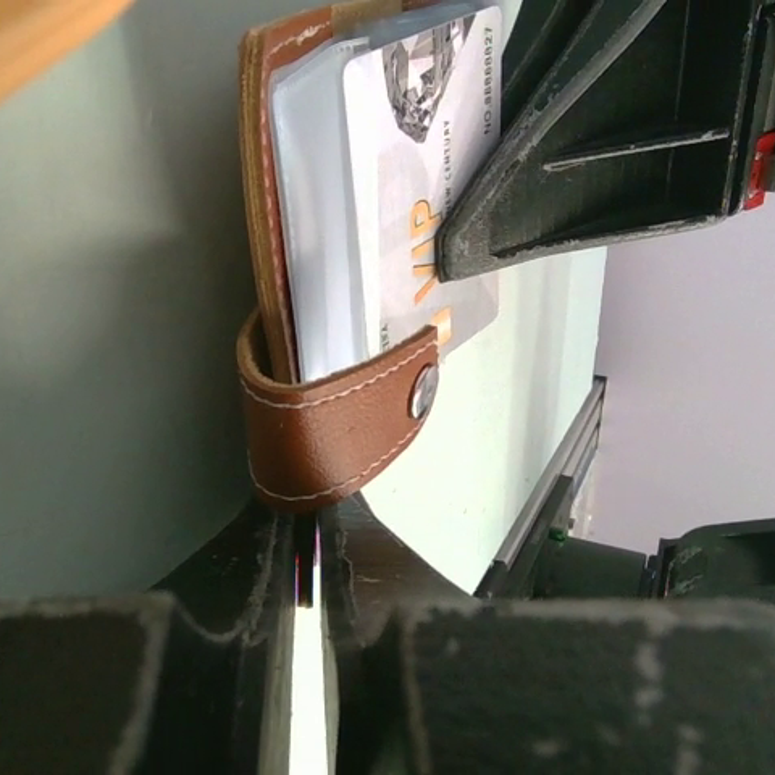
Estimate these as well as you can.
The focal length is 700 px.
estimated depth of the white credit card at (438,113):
15 centimetres
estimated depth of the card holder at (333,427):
11 centimetres
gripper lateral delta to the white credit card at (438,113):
right by 3 centimetres
